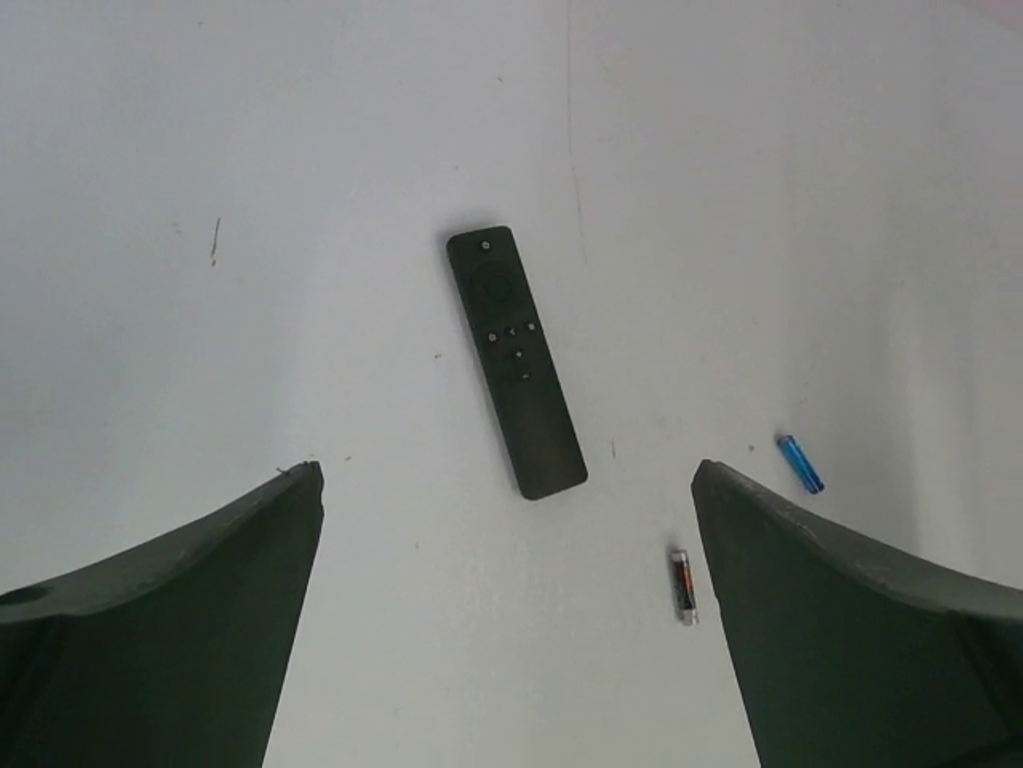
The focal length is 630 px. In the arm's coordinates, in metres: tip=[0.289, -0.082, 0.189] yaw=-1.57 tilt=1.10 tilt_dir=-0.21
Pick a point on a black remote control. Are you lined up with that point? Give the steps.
Black remote control: pixel (505, 327)
Where the gripper would land if lowered straight down: (379, 484)
Offset right in the picture ~ 0.062 m
Offset up in the picture ~ 0.084 m
Picture right, in the arm's axes = (cos(yaw), sin(yaw)) = (cos(-1.57), sin(-1.57)) = (0.001, -1.000)
Picture up, in the arm's axes = (-sin(yaw), cos(yaw)) = (1.000, 0.001)
Move = offset right * picture right + offset up * picture up = 0.062 * (0.001, -1.000) + 0.084 * (1.000, 0.001) = (0.084, -0.062) m
New position = tip + move = (0.289, -0.082) + (0.084, -0.062) = (0.373, -0.144) m
Distance to move = sqrt(0.084**2 + (-0.062)**2) = 0.104 m
Lined up (within 0.02 m)? 0.104 >= 0.02, so no
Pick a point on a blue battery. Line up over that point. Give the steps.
Blue battery: pixel (793, 455)
Where the gripper would land if lowered straight down: (379, 484)
Offset right in the picture ~ 0.270 m
Offset up in the picture ~ 0.021 m
Picture right, in the arm's axes = (cos(yaw), sin(yaw)) = (cos(-1.57), sin(-1.57)) = (0.001, -1.000)
Picture up, in the arm's axes = (-sin(yaw), cos(yaw)) = (1.000, 0.001)
Move = offset right * picture right + offset up * picture up = 0.270 * (0.001, -1.000) + 0.021 * (1.000, 0.001) = (0.021, -0.270) m
New position = tip + move = (0.289, -0.082) + (0.021, -0.270) = (0.310, -0.352) m
Distance to move = sqrt(0.021**2 + (-0.270)**2) = 0.271 m
Lined up before moving (within 0.02 m)? 0.271 >= 0.02, so no
